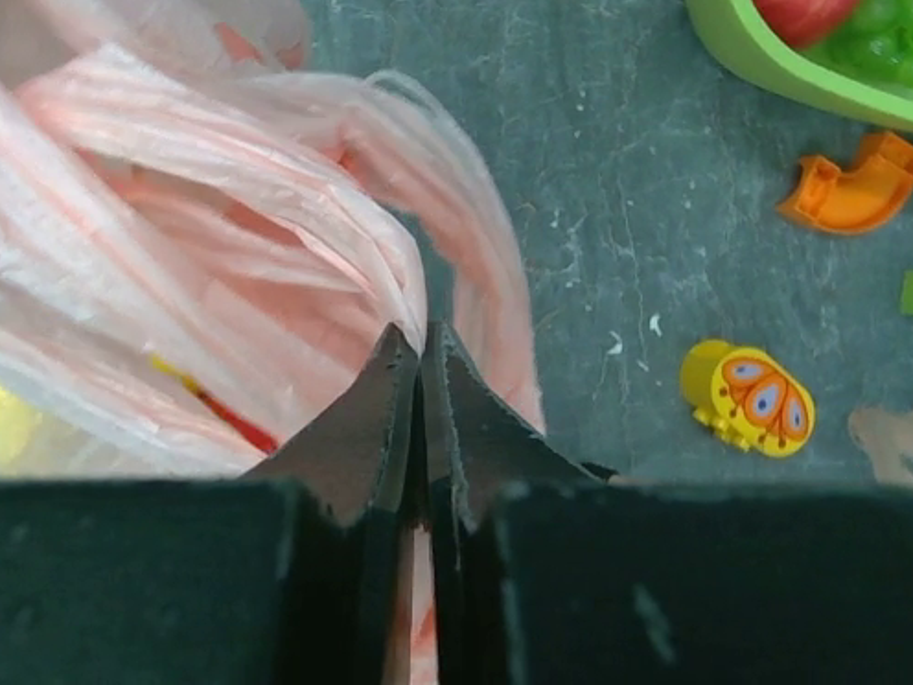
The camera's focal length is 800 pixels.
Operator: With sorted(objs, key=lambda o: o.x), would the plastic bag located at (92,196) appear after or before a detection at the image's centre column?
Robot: before
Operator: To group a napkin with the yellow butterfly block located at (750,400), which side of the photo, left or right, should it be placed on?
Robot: right
